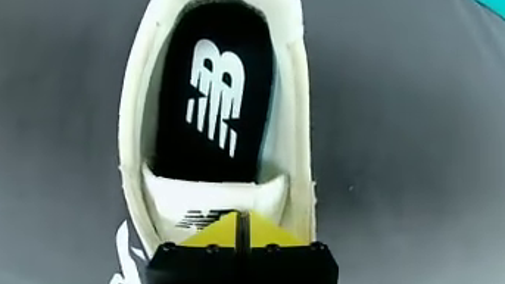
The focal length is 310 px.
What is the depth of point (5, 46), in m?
0.17
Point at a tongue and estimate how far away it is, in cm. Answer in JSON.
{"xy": [184, 208], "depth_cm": 11.0}
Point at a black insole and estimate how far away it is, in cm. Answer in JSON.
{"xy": [220, 55], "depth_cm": 15.9}
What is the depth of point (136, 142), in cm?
11.3
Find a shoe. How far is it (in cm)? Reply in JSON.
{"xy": [214, 116], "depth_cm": 16.3}
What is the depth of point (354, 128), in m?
0.22
